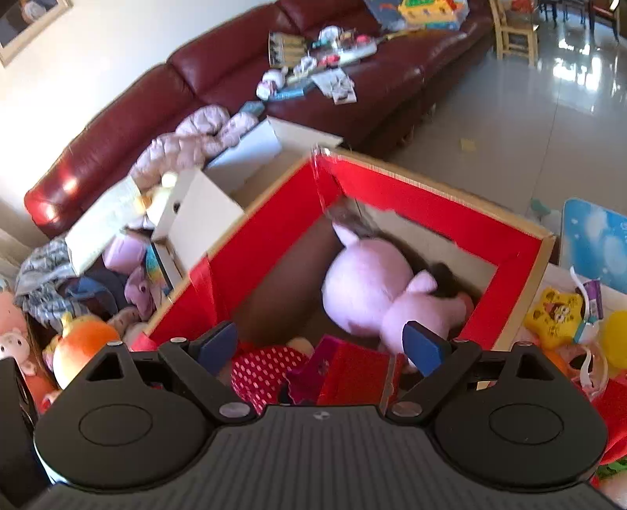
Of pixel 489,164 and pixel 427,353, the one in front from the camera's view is pixel 427,353.
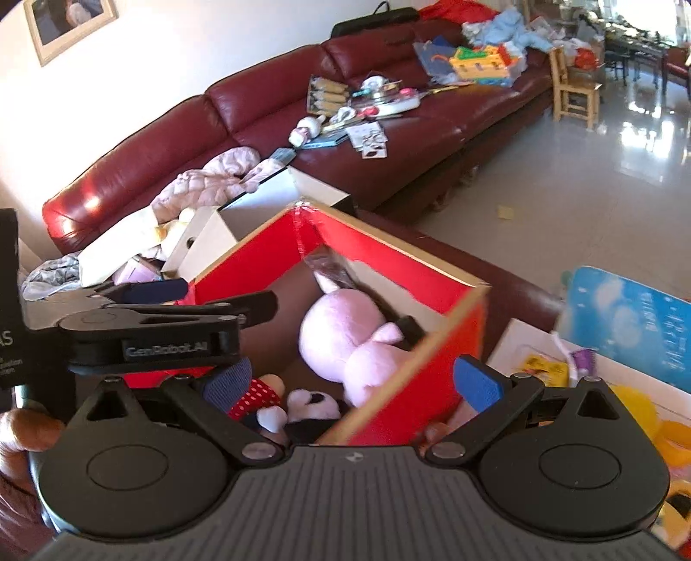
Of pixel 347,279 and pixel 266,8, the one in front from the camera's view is pixel 347,279.
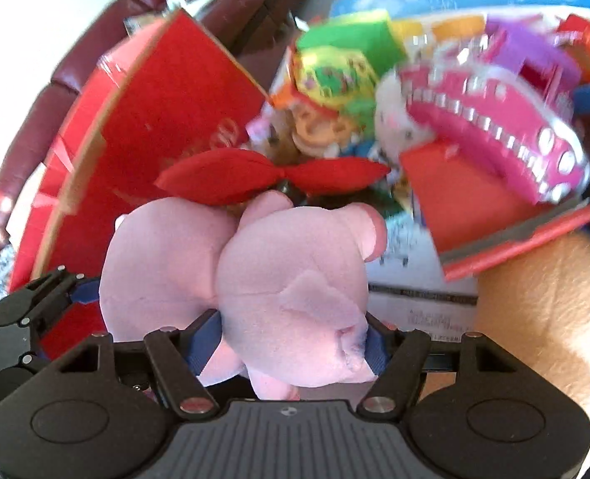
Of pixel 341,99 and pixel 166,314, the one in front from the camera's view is pixel 166,314.
